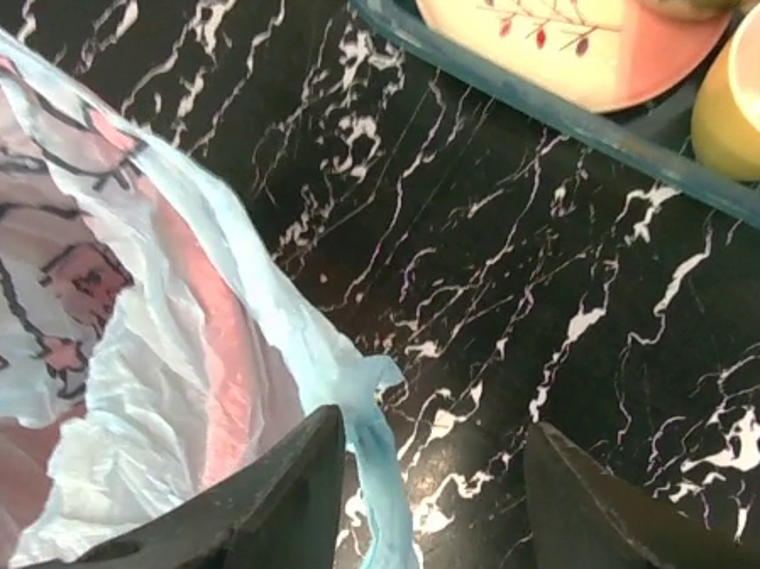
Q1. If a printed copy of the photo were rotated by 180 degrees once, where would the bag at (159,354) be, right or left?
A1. right

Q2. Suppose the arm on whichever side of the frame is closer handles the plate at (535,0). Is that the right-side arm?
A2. yes

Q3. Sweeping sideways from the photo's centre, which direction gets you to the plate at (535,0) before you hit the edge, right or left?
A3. right

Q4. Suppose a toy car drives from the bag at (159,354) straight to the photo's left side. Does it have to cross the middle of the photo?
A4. no

